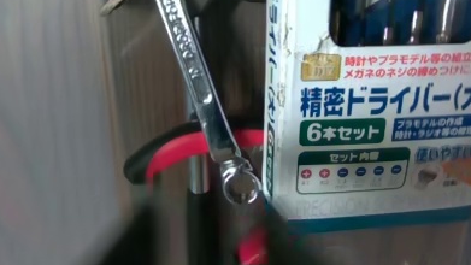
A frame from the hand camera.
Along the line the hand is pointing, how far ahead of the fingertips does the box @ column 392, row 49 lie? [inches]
1.7

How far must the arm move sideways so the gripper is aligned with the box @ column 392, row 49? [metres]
right 0.058

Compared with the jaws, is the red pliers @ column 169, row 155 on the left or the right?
left

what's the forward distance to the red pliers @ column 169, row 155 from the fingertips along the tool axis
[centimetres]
5.8

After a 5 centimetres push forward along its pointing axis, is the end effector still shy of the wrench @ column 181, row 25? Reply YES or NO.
YES

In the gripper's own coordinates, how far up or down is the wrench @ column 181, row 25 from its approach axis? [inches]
up 1.2

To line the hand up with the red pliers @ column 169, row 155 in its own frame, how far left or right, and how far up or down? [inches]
left 0.6; down 0.8

